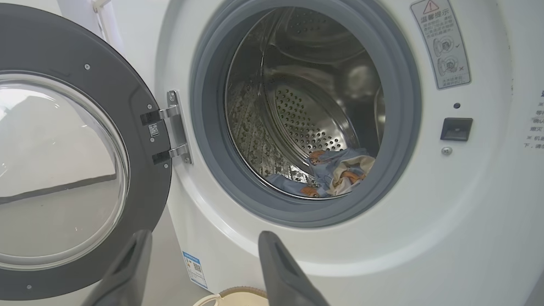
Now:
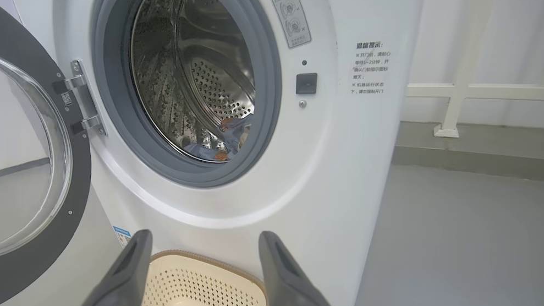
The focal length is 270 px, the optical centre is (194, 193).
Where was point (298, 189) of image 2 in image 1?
[426, 245]
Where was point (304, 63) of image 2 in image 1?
[456, 106]
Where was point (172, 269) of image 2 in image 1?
out of view
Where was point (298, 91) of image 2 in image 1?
[444, 137]
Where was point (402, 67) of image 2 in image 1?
out of view
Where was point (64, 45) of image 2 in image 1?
[163, 76]
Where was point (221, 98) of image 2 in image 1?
[305, 126]
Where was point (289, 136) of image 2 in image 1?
[421, 185]
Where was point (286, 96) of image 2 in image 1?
[424, 140]
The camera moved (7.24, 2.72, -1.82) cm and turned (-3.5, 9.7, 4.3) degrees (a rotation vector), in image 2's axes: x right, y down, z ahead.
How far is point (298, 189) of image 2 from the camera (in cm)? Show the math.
Same point in image 1: (426, 245)
Lens distortion: too large to triangulate
Depth by eye ≈ 35.0 cm
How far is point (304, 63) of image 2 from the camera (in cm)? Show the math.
Same point in image 1: (456, 106)
Lens distortion: too large to triangulate
Depth by eye ≈ 28.0 cm
